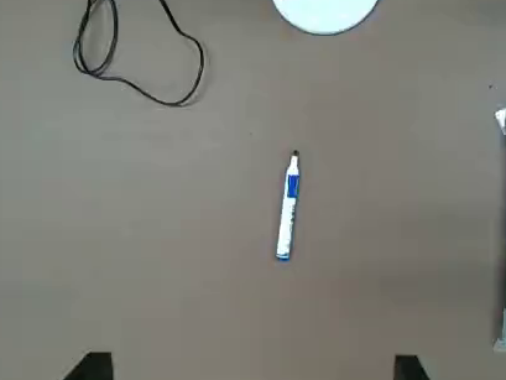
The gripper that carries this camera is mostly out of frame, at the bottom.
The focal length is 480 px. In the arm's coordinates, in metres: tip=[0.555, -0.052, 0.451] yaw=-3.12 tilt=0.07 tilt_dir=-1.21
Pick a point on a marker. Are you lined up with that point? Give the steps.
Marker: at (292, 175)
Where the gripper would land: (289, 224)
Error right in the picture ≈ 0.004 m
Error up in the picture ≈ 0.061 m
Picture right, in the arm's axes = (cos(yaw), sin(yaw)) = (cos(-3.12), sin(-3.12)) = (-1.000, -0.022)
Picture up, in the arm's axes = (-sin(yaw), cos(yaw)) = (0.022, -1.000)
Move = error right × picture right + error up × picture up = 0.004 × (-1.000, -0.022) + 0.061 × (0.022, -1.000) = (-0.003, -0.061) m
Goal = tip + move = (0.555, -0.052) + (-0.003, -0.061) = (0.552, -0.113) m
Length of the move = √((-0.003)² + (-0.061)²) = 0.061 m
Lined up (within 0.02 m)? 0.061 ≥ 0.02, so no
